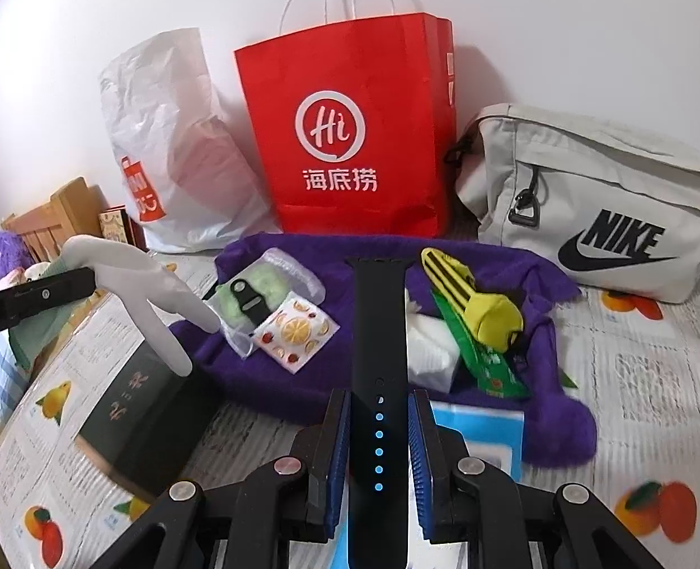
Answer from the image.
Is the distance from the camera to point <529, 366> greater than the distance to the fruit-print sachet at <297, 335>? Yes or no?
No.
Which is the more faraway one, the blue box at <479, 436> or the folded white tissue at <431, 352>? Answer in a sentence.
For the blue box at <479, 436> versus the folded white tissue at <431, 352>, the deeper object is the folded white tissue.
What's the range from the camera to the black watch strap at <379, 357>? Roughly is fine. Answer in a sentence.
Seen from the camera, the black watch strap at <379, 357> lies at a depth of 13 cm.
